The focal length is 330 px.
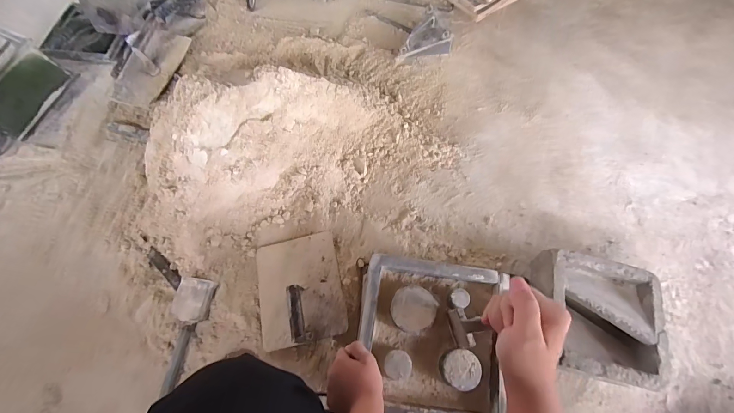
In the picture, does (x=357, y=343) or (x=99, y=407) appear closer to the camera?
(x=357, y=343)

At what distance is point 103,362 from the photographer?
0.622 metres

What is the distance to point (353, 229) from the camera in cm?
70.6

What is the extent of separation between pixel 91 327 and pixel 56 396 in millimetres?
122

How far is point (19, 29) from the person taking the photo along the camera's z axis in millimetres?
935

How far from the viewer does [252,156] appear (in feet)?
2.233

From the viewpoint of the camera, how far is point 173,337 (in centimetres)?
63.4

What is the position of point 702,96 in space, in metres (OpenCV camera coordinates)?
(0.860, -0.283, 0.856)

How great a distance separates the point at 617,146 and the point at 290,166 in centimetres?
75.9

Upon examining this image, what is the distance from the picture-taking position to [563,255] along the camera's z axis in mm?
607

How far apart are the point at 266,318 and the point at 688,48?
51.17 inches

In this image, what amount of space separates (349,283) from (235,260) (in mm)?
240

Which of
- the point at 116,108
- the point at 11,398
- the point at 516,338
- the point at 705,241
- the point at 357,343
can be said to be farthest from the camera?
the point at 116,108

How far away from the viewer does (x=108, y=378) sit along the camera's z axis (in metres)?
0.622

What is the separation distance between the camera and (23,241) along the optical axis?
702mm

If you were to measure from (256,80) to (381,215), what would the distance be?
36.5 cm

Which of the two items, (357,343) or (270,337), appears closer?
(357,343)

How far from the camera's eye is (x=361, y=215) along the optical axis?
0.722 m

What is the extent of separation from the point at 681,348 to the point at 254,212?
899 millimetres

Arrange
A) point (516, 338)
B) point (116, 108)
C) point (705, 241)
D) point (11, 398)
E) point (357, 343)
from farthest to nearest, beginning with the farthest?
1. point (116, 108)
2. point (705, 241)
3. point (11, 398)
4. point (357, 343)
5. point (516, 338)

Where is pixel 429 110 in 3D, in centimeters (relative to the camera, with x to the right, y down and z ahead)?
(16.1, -24.7, 86.0)

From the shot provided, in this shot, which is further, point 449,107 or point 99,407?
point 449,107

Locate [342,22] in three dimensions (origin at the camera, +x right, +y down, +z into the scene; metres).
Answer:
(-0.072, -0.538, 0.979)
